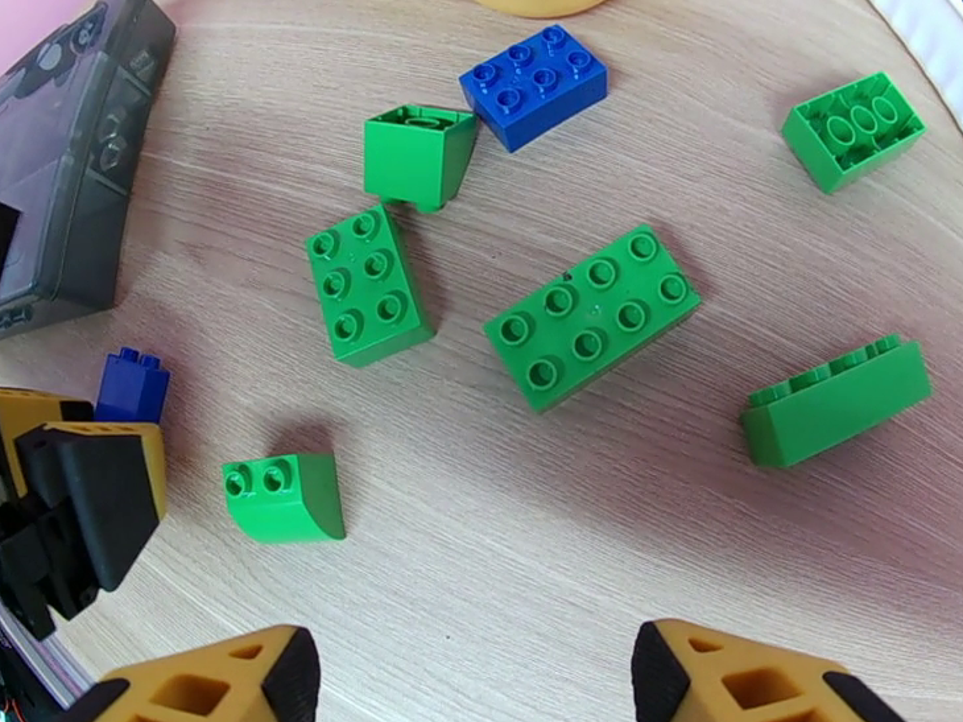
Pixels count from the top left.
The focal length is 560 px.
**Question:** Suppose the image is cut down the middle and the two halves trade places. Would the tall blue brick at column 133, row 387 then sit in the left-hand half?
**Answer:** No.

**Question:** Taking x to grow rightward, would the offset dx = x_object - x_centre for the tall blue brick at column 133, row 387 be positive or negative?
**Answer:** Negative.

